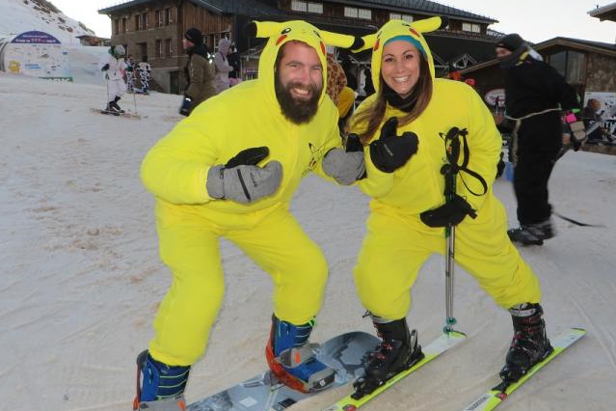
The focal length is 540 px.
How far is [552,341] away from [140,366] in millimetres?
2590

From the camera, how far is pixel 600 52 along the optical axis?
55.6 feet

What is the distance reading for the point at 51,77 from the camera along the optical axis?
24662 mm

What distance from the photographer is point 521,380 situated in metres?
3.00

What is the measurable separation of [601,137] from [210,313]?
52.0ft

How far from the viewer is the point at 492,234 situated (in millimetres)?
2904

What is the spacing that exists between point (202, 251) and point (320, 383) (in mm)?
1097

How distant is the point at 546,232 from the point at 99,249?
4.45m

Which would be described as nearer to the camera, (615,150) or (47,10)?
(615,150)

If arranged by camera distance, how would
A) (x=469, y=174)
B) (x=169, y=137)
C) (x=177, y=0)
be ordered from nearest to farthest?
(x=169, y=137) < (x=469, y=174) < (x=177, y=0)

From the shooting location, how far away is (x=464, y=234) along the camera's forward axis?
115 inches

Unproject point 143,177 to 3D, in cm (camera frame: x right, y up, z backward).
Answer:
(-72, 12, -235)

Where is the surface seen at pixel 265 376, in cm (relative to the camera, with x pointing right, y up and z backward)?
(-24, -98, -307)

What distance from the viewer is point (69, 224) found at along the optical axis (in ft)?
18.9

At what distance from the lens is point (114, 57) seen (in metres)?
13.8

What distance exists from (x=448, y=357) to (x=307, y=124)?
5.86 feet

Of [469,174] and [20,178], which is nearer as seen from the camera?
[469,174]

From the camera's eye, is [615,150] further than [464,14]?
No

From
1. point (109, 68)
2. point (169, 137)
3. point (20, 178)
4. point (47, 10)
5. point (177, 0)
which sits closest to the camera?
point (169, 137)

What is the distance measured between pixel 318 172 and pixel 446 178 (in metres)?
0.68

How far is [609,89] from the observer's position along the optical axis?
17.1 metres

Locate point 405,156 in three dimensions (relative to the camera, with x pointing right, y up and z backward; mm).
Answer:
(451, 225, -2504)

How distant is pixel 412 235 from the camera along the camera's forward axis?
297 cm
